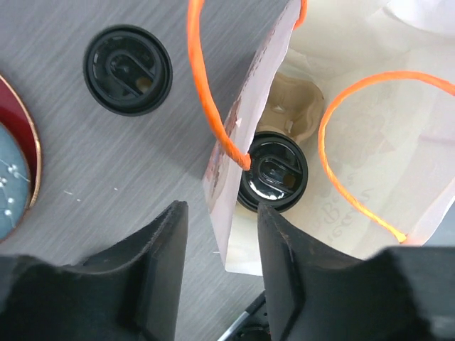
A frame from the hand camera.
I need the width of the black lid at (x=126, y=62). The black lid at (x=126, y=62): about 8.5 centimetres.
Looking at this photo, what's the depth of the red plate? 36.5 centimetres.
